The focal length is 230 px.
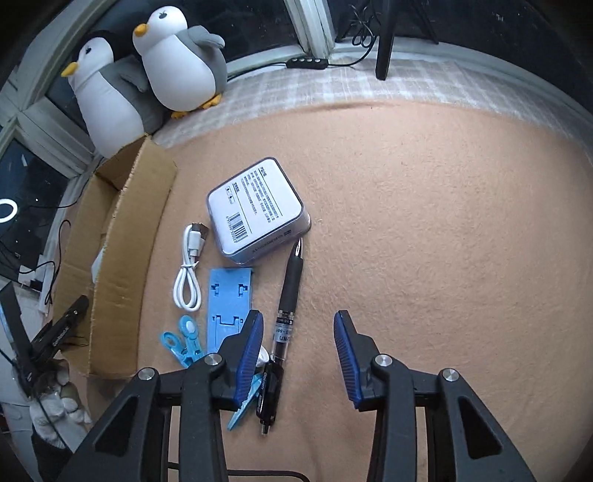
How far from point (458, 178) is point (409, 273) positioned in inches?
4.01

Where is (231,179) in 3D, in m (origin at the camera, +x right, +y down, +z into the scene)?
(-0.056, -0.067, 0.181)

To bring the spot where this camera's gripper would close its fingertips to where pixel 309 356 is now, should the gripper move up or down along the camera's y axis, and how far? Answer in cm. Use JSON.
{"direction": "down", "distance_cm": 3.0}

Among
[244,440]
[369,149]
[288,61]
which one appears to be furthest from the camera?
[288,61]

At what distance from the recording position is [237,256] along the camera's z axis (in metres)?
0.162

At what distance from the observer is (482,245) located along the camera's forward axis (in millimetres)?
135

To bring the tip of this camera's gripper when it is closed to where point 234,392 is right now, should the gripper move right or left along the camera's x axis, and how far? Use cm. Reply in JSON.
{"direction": "left", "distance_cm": 2.3}

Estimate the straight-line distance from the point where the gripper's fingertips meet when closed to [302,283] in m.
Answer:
0.040

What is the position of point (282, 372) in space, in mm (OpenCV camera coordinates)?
(-10, 78, 142)

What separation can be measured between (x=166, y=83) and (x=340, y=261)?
35.6cm

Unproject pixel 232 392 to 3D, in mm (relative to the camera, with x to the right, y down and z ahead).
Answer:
(-22, 46, 67)

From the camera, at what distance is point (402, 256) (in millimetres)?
151

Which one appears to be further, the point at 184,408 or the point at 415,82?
the point at 415,82

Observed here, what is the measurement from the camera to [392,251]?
0.505ft

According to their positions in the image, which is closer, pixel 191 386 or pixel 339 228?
pixel 191 386

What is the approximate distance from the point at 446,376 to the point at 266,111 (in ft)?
1.002

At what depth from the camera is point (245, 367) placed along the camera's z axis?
0.080m

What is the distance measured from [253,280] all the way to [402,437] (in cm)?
14.9

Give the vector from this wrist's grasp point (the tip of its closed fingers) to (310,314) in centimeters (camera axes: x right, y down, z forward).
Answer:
(0.7, 0.3, 2.7)

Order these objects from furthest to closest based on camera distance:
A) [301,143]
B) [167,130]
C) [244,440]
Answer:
[167,130] > [301,143] > [244,440]

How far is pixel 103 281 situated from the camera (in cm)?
14.5

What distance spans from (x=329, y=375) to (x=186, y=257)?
0.147 metres

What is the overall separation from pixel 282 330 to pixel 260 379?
3.8 cm

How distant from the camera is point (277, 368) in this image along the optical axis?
0.139 m

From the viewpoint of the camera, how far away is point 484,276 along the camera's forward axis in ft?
0.421

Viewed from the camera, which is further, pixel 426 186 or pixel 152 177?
pixel 152 177

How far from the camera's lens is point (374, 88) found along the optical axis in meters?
0.217
